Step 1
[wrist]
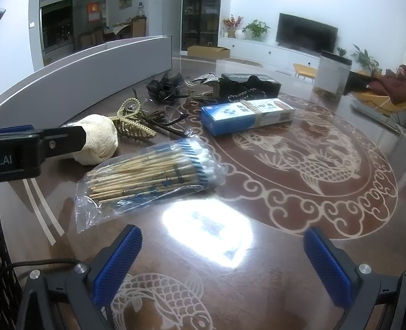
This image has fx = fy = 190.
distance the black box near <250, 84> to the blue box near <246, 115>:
8.0 cm
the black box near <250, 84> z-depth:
27.1 cm
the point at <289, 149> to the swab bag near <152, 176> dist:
16.2 cm
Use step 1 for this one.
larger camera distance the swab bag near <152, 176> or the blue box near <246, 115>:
The blue box
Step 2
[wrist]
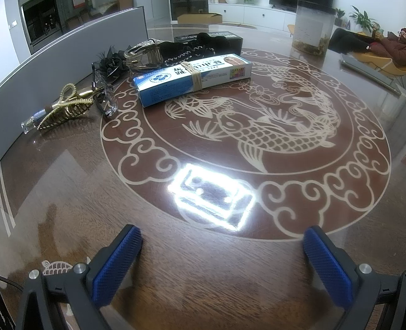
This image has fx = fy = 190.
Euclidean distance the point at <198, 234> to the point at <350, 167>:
14.0 cm
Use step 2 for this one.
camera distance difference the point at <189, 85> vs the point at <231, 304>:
11.7 cm
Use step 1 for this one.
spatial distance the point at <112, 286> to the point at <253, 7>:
334.2 cm
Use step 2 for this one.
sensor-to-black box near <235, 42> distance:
25.8 cm
